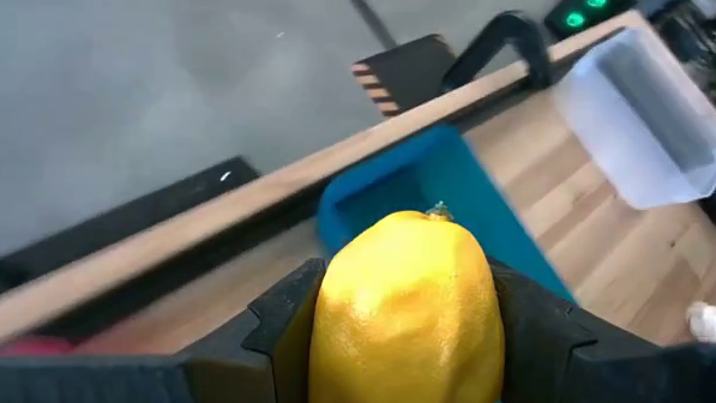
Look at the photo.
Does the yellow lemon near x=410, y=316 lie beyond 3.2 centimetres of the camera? yes
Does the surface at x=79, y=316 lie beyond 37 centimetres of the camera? no
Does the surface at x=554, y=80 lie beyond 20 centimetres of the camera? yes
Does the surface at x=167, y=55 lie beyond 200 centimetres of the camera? no
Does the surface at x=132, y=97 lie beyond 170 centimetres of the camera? no
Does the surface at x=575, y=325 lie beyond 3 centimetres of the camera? yes
